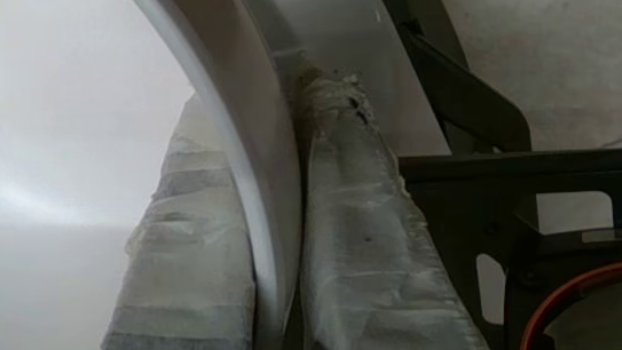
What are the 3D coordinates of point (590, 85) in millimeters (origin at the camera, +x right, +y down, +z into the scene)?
(264, -87, 742)

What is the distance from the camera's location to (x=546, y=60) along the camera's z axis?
737 mm

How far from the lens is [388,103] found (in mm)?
533

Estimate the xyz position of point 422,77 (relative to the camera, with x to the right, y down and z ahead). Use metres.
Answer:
(0.076, -0.069, 0.529)

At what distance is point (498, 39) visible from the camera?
2.409 ft

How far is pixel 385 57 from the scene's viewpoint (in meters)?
0.517

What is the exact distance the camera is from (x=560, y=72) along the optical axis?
74.1cm

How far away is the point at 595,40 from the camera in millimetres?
717

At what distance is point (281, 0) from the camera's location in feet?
1.610

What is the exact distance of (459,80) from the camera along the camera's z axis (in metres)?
0.531

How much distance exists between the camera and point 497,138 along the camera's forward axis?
54.6cm
